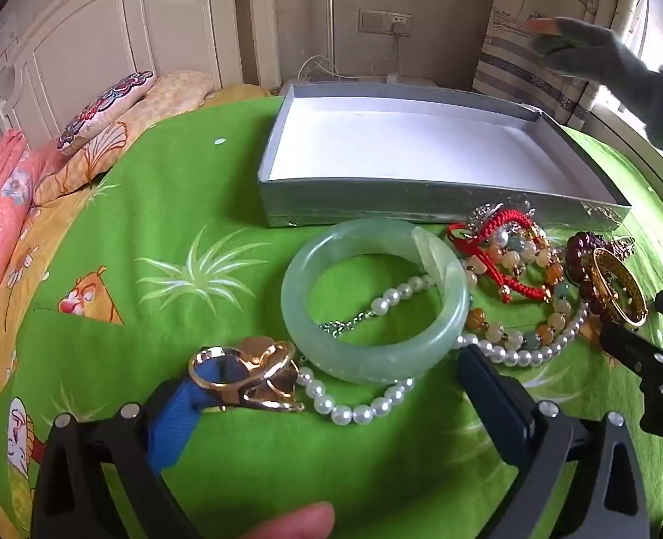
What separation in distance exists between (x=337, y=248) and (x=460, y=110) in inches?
9.19

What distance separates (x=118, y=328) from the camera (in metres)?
0.118

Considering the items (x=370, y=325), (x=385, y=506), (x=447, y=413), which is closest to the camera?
(x=385, y=506)

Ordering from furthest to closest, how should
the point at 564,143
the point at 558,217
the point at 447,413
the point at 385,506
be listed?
1. the point at 564,143
2. the point at 558,217
3. the point at 447,413
4. the point at 385,506

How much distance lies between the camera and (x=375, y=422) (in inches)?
3.80

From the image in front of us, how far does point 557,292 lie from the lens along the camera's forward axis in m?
0.118

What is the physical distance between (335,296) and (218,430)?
0.079m

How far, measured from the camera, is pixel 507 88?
20.59 inches

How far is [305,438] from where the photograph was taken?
9.4cm

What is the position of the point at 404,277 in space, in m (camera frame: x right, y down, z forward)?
(0.036, 0.004, 0.135)

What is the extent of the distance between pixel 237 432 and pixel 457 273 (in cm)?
10.9

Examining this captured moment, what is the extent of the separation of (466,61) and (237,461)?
115.8cm

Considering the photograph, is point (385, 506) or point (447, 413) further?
point (447, 413)

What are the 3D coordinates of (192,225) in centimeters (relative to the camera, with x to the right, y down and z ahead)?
(-8.7, -2.8, 16.2)

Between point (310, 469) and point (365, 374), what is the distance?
0.142 ft

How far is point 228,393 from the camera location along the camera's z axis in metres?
0.096

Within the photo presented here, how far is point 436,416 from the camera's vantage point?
0.315 ft

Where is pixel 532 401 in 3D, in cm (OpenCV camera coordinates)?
(6.1, 4.0, 6.4)

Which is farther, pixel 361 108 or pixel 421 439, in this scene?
pixel 361 108

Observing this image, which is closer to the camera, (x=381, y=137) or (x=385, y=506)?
(x=385, y=506)

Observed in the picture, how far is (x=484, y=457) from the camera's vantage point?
83mm

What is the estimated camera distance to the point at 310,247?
127mm

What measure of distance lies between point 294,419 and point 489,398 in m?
0.072
